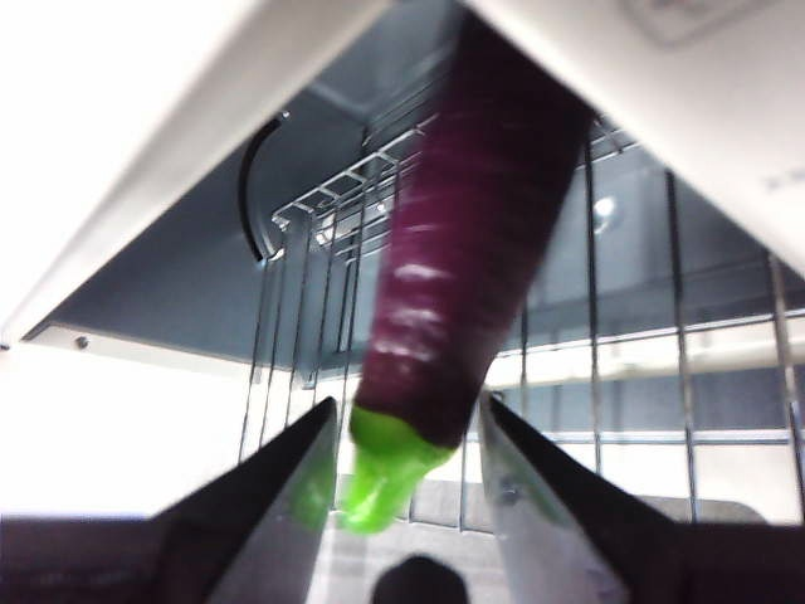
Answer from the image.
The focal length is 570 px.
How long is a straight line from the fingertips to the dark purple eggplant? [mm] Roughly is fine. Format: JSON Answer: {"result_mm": 44}
